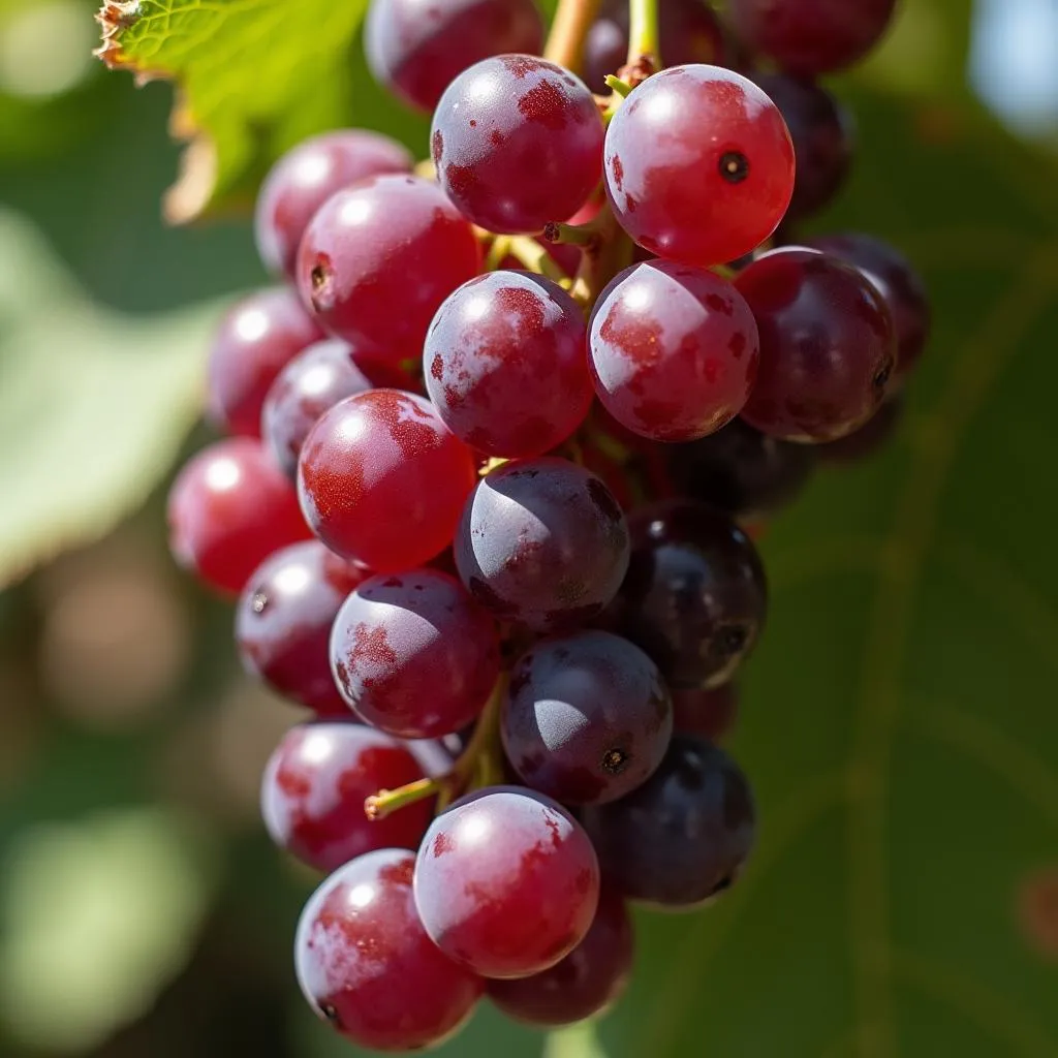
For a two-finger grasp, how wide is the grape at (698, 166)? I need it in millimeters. 18 millimeters
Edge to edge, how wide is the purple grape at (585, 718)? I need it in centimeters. 1.6 centimeters
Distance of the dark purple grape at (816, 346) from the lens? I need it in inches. 7.5 inches
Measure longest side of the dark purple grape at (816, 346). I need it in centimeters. 1.9 centimeters
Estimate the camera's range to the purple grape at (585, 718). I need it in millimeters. 187 millimeters
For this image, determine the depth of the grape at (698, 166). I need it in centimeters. 18.0 centimeters
